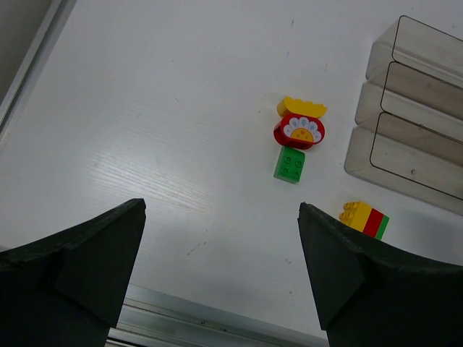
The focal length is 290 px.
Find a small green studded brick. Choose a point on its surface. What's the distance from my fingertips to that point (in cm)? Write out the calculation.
Where the fingertips would meet: pixel (219, 208), depth ≈ 14.9 cm
Small green studded brick: pixel (288, 170), depth ≈ 37.8 cm
Forward = object depth - fingertip depth = 37.8 - 14.9 = 22.9 cm
Right of the fingertips ≈ 8.1 cm
Down from the fingertips ≈ -2.5 cm
Straight-line distance = sqrt(forward^2 + right^2 + down^2) = sqrt(22.9^2 + 8.1^2 + (-2.5)^2) = 24.4 cm
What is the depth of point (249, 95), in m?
0.41
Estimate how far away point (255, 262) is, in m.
0.38
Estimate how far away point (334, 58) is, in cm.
44.1
